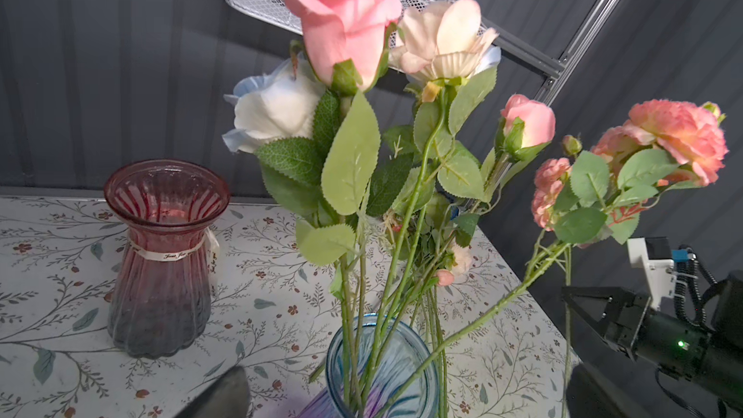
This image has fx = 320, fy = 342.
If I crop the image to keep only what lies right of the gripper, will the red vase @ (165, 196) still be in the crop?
No.

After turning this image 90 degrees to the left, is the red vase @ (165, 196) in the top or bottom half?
Bottom.

